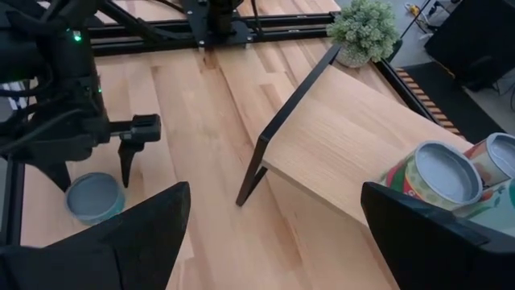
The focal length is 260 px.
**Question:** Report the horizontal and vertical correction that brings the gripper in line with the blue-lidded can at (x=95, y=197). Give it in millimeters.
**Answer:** Centering the claw on the blue-lidded can at (x=95, y=197) means moving it 223 mm left and 127 mm down.

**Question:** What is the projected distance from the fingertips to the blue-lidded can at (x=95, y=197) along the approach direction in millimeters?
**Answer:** Counting only the direction the gripper points, the blue-lidded can at (x=95, y=197) is ahead of the jaw tips by 199 mm.

